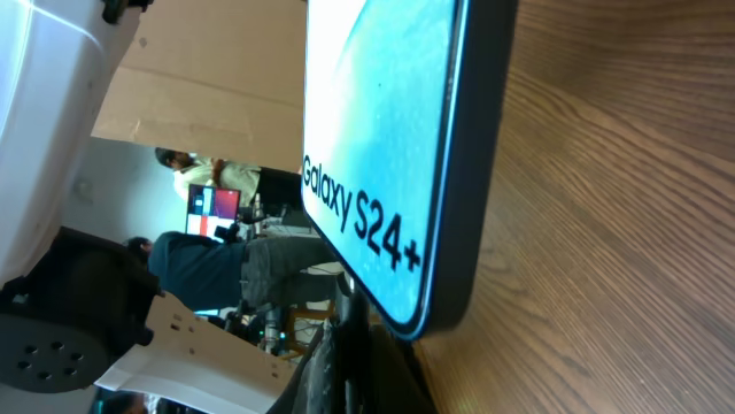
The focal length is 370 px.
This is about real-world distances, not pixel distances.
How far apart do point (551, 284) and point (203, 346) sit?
0.959ft

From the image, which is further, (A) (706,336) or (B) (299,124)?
(B) (299,124)

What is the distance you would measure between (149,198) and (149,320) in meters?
3.658

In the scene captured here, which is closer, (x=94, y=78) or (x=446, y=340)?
(x=94, y=78)

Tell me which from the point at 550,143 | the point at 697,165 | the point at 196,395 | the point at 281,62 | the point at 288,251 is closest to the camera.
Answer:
the point at 697,165

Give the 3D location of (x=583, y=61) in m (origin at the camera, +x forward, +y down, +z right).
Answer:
(0.312, -0.121, 0.186)

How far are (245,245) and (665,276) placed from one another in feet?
5.302

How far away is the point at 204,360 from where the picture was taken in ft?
0.980

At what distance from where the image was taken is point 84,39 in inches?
7.04

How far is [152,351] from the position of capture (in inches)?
10.75

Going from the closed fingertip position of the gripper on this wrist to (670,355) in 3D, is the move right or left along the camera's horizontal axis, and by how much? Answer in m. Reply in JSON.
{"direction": "right", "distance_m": 0.187}

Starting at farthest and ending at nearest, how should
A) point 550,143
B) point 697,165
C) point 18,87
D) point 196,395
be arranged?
point 550,143
point 196,395
point 697,165
point 18,87

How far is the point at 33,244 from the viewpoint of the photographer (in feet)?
0.739

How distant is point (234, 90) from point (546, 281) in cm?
62.8

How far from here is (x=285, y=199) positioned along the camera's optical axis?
2.740 meters

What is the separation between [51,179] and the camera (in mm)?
211

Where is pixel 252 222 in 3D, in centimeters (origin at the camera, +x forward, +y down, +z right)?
(196.6, 8.9, -59.0)

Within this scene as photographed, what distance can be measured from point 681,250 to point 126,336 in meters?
0.369

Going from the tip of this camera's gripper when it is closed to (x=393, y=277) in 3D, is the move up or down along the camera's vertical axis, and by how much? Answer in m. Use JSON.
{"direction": "up", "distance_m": 0.024}

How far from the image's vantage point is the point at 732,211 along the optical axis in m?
0.209

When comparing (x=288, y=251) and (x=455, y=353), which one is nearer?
(x=455, y=353)

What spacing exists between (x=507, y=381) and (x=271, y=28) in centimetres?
67.3

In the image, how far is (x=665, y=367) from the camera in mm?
227

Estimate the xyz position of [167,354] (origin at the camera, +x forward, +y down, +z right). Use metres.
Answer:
(0.280, 0.113, -0.149)

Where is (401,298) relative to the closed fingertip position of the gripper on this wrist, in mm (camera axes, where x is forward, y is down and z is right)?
(-41, -21, 6)

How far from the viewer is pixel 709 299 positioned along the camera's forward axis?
213 millimetres

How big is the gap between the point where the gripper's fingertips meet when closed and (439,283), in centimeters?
5.4
